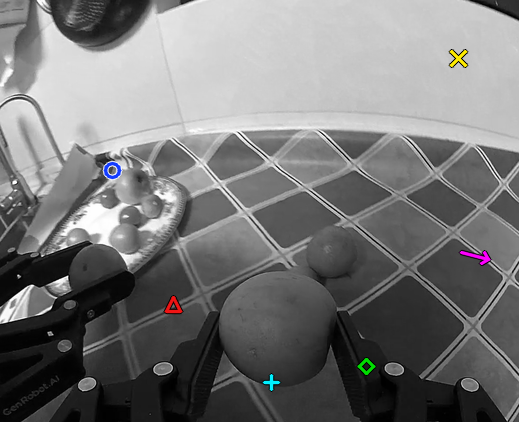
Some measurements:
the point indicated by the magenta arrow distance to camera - 18.2 centimeters
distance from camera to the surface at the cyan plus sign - 8.6 centimeters
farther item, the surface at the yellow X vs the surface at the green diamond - The surface at the yellow X
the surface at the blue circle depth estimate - 45.6 centimeters
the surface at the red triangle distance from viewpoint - 20.8 centimeters
